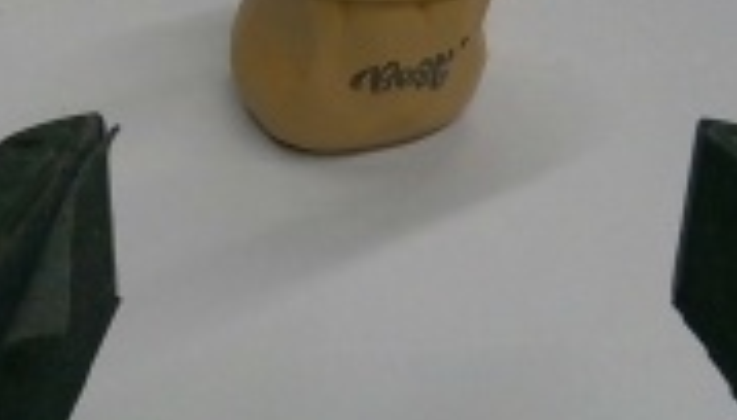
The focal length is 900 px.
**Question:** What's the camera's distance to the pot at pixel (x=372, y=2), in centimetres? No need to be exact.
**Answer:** Roughly 25 centimetres.

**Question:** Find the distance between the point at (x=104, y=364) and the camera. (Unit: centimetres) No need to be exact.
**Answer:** Roughly 23 centimetres.

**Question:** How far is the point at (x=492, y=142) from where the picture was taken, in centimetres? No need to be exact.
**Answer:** Roughly 31 centimetres.

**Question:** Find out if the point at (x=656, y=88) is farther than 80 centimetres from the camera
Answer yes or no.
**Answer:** No.

